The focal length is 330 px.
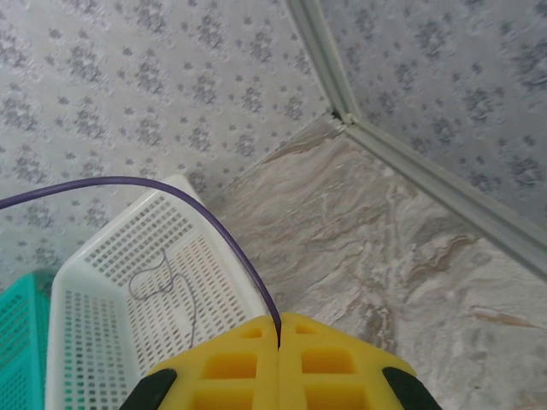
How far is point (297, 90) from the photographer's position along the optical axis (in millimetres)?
613

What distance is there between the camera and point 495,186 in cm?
40.9

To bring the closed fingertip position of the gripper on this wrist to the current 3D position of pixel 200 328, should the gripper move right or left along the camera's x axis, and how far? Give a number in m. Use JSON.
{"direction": "left", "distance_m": 0.103}

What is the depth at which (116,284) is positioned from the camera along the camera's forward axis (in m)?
0.57

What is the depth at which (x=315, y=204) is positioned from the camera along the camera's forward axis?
1.655 feet

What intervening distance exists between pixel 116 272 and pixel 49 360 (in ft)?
0.58

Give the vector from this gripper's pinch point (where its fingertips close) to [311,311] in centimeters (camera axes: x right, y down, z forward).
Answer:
(4.4, 9.3, 31.1)

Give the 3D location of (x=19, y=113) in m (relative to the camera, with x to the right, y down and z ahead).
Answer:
(-0.356, -0.129, 0.461)

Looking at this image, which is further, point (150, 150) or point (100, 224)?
point (100, 224)

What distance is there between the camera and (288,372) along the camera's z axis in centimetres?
6.2

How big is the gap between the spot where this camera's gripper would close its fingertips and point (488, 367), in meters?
0.30

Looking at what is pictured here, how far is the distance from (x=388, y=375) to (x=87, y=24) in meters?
0.54

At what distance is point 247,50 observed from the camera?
538 millimetres

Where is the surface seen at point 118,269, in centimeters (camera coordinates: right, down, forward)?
(-26.4, 10.8, 56.1)

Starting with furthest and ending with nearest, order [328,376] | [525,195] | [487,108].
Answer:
[525,195], [487,108], [328,376]

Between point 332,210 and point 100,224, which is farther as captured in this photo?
point 100,224

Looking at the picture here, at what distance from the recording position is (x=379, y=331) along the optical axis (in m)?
0.35

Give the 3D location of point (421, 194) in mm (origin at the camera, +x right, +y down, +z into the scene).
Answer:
(190, -14, 430)

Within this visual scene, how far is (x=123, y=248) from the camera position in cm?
55.4

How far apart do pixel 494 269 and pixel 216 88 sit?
0.47 meters

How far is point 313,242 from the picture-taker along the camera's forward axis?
465 millimetres

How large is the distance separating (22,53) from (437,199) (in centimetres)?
56.3

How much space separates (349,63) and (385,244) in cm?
31.1

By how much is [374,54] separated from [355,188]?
18.9 cm

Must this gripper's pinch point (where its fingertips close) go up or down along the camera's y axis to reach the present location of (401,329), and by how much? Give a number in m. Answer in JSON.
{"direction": "down", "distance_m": 0.094}

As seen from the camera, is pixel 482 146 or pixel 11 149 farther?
pixel 11 149

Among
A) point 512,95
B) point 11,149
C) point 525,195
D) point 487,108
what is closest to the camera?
point 512,95
